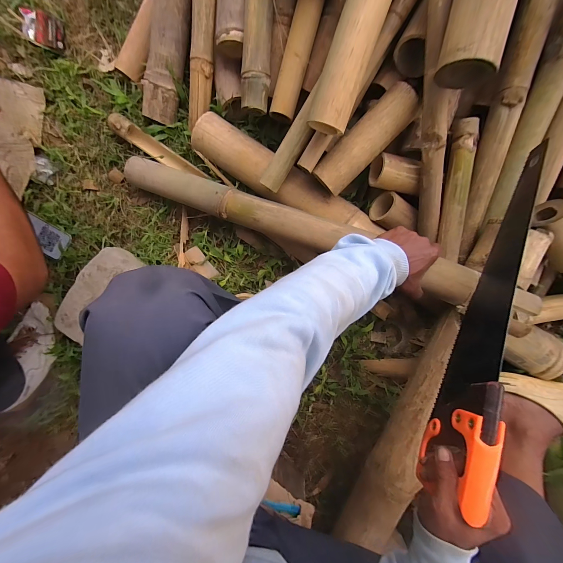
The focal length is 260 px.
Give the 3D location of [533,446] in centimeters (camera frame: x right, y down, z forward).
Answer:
(45.5, 29.8, 47.4)

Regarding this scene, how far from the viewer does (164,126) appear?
0.585 meters

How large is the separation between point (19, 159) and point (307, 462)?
0.989 meters

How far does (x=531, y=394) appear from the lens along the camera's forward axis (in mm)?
505

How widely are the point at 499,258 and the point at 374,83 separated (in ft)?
1.192

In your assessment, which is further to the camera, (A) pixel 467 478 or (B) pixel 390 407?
(B) pixel 390 407

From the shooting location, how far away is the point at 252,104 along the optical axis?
0.465 meters

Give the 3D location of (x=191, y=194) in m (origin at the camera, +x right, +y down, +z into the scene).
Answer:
(-0.180, -0.174, 0.527)

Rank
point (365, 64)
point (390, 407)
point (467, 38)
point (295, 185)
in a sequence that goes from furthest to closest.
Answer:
point (390, 407) → point (295, 185) → point (365, 64) → point (467, 38)

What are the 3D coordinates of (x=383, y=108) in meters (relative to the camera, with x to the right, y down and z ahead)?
(0.167, -0.282, 0.431)

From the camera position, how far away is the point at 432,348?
469 mm

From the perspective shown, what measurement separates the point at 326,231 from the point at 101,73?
634mm

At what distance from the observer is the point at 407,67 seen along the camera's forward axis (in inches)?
17.58

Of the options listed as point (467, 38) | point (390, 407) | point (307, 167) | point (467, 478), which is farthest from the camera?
point (390, 407)

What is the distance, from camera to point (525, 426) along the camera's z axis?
498mm

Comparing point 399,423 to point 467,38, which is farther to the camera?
point 399,423

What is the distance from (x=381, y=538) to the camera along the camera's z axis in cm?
48.2

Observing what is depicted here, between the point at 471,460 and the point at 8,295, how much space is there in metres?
0.643

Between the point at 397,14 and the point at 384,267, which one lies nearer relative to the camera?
the point at 384,267

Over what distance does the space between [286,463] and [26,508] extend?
0.611 m

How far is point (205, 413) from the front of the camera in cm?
13.8

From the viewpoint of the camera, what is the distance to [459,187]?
45.2cm

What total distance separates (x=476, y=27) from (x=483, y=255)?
0.299 meters
